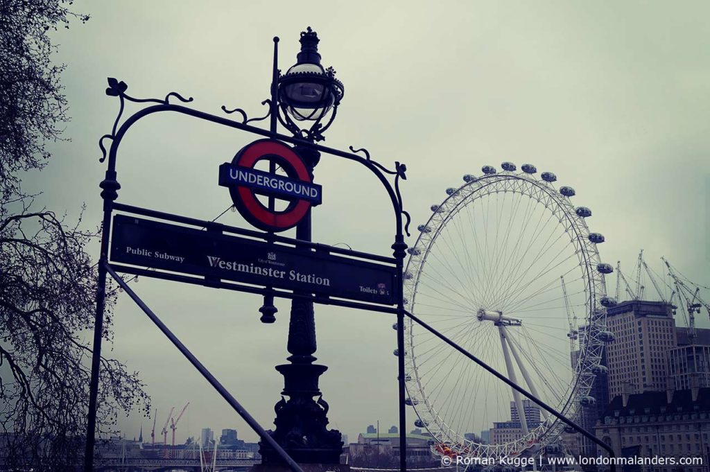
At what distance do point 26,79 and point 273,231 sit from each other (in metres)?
4.18

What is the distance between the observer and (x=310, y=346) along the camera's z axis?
10.1 meters

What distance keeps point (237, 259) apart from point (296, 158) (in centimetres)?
181

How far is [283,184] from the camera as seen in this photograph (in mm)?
10203

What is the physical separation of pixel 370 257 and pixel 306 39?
10.6 feet

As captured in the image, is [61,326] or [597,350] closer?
[61,326]

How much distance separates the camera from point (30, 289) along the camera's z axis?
417 inches

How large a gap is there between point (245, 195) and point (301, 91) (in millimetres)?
2053

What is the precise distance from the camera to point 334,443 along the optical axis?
9883 mm

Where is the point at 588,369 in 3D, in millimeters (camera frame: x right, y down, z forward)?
(15622, 8914, 54062)

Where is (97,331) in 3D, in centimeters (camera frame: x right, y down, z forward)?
(-254, 94, 796)

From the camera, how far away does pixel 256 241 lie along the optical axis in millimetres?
9703

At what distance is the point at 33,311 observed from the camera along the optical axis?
1038cm

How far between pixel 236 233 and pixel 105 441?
11.3 feet

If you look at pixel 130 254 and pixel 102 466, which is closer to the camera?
pixel 130 254

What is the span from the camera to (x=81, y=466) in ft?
35.5

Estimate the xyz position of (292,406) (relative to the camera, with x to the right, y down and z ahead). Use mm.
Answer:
(-754, 2071, 9805)

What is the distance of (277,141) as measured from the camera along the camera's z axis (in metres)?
10.4

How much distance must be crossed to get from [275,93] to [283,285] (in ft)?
8.45

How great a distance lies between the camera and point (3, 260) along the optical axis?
10711 mm

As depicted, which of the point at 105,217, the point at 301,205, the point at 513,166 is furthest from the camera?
the point at 513,166

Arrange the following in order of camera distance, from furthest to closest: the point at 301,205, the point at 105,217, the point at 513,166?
1. the point at 513,166
2. the point at 301,205
3. the point at 105,217
